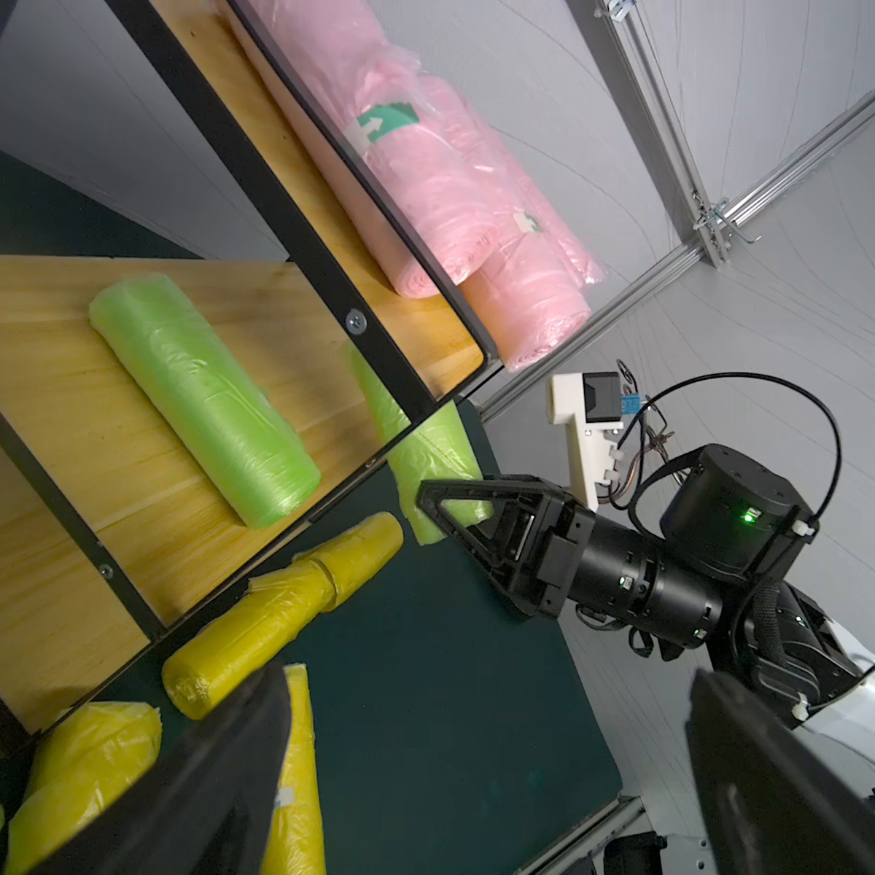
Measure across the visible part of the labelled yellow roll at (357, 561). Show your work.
True span ≈ 5.4 cm
Edge pixels: (341, 534), (369, 579)
Span in pixels = √((369 - 341)² + (579 - 534)²) = 53 px
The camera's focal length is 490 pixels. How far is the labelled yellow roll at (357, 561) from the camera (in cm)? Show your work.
Distance = focal length · true span / span in pixels = 490 · 5.4 / 53 = 49.9 cm
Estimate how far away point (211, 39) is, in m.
0.173
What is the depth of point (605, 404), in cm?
29.4
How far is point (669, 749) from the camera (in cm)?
75.2
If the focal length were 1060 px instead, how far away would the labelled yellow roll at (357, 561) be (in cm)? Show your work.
Distance = focal length · true span / span in pixels = 1060 · 5.4 / 53 = 108.0 cm
